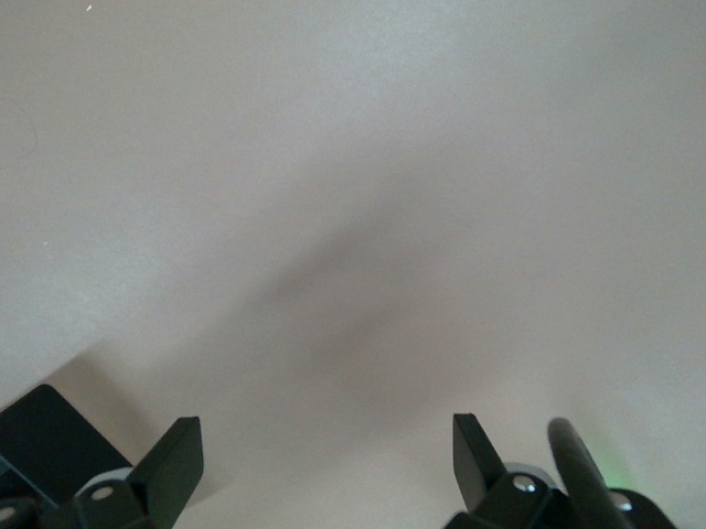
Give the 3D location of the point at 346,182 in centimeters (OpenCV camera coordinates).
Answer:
(-0.9, -8.4, 42.6)

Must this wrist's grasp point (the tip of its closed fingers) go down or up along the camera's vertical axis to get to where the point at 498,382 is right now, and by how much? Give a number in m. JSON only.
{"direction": "down", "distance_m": 0.077}

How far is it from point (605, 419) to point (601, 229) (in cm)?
24.3

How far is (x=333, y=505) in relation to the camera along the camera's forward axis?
573 millimetres

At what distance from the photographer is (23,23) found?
15.16 inches

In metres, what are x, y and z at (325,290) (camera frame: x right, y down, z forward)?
(-0.032, 0.026, 0.465)

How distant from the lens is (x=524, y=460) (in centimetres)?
53.7

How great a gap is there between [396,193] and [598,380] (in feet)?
1.071

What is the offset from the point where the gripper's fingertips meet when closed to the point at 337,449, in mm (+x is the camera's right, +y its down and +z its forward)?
(-13, 172, 376)

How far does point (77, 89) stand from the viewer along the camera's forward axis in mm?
403

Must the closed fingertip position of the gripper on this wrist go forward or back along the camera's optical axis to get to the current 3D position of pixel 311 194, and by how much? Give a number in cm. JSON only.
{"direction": "forward", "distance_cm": 26.7}

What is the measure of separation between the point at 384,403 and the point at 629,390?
0.289 m

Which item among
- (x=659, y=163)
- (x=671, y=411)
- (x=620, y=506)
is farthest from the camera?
(x=671, y=411)

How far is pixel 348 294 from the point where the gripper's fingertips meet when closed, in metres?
0.304

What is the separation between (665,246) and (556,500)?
43.9 centimetres

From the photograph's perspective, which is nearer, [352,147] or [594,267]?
[352,147]

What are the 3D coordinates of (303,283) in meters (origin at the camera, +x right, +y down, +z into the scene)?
(-0.056, 0.019, 0.463)

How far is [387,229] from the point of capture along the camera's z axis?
1.446ft

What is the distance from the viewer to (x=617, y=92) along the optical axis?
0.390 meters

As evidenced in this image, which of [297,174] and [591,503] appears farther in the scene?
[297,174]

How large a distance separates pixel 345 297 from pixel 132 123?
274 millimetres

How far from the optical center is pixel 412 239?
444mm

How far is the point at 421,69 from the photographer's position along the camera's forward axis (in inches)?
15.29

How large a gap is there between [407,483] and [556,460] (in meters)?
0.506

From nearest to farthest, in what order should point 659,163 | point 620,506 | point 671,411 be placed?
point 620,506, point 659,163, point 671,411

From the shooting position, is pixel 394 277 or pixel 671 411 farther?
pixel 671 411

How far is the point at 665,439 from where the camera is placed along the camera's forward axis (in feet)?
1.710
